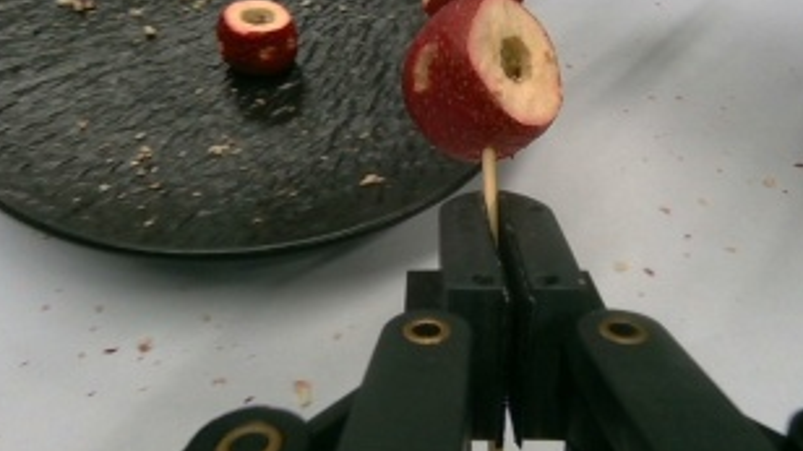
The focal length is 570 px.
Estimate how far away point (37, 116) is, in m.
0.186
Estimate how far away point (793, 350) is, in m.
0.173
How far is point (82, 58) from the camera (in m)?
0.212
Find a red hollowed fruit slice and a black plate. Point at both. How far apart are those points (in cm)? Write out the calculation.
Red hollowed fruit slice: pixel (481, 71), depth ≈ 8.2 cm
Black plate: pixel (147, 152), depth ≈ 18.5 cm
Gap across the image ≈ 10.1 cm
Depth gap = 18.5 − 8.2 = 10.3 cm
Distance = √(gap across the image² + depth gap²) = √(10.1² + 10.3²) = 14.4 cm
